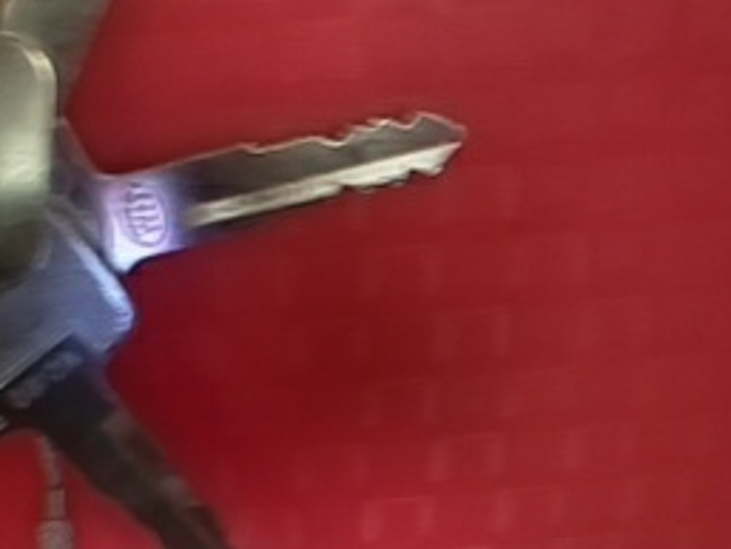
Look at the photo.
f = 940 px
In this picture, how far from the camera is the spot at [314, 263], in cm? A rough figure will do. -> 11
Distance of the spot at [667, 78] from camera < 17 centimetres? -> yes
Please tell me the depth of the spot at [456, 354] as seen from the camera. Use cm. A rough figure will do. -> 12
Work out how far the spot at [234, 365] is from the camera's viewpoint. Use cm. A rough figure will do. -> 11
What's the z-distance of the spot at [598, 285] from the camera, in cm? A rough figure will do. -> 12
Length of the straight line joining the spot at [456, 354] and the spot at [314, 263], in cm? A rough figure will do. -> 2
Distance of the spot at [248, 277] from the lens, in cm? A rough figure will do. -> 11
Between the spot at [248, 277] and the spot at [234, 365], what's the distance, in cm? A rough figure will do. -> 1
